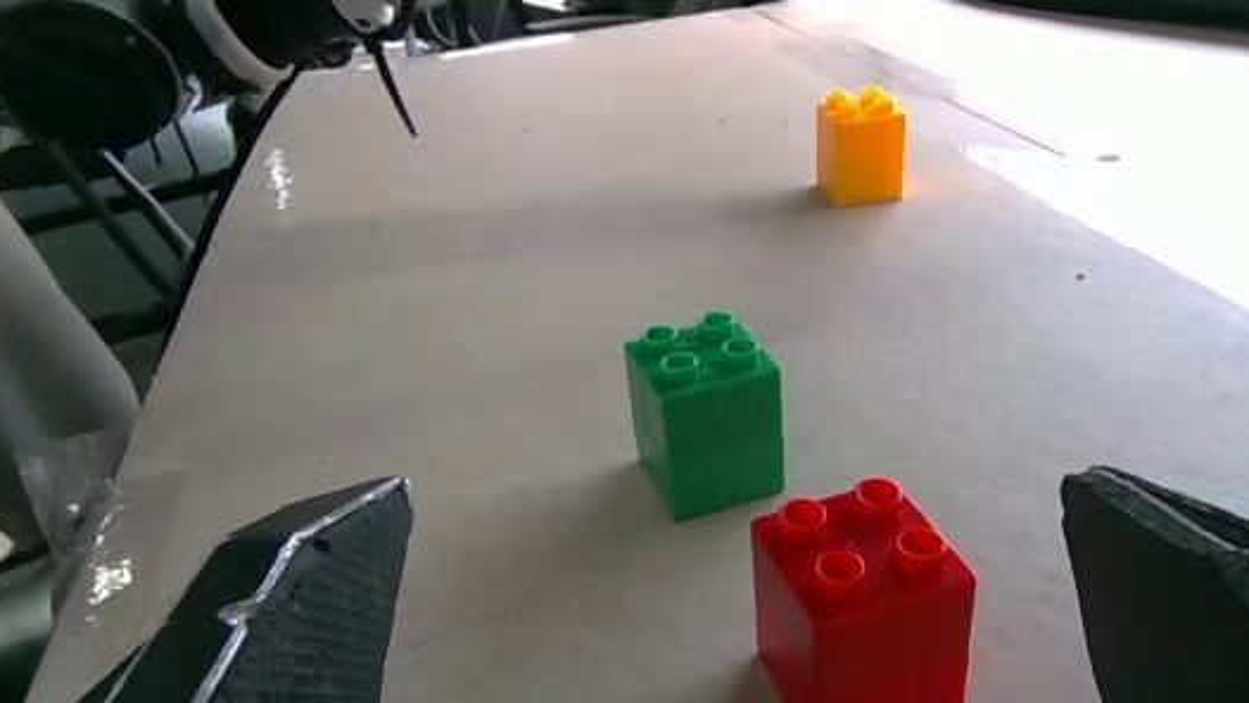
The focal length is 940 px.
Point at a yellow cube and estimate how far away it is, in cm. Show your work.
Position in the image: (860, 146)
Opposite edges: (863, 89), (863, 205)
Size in pixels = 205 - 89 = 116 px
Actual size ~ 4.8 cm
Depth = focal length * actual size / size in pixels = 940 * 4.8 / 116 = 38.9 cm
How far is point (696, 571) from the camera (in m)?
0.220
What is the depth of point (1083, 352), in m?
0.278
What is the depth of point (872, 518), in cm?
17.2
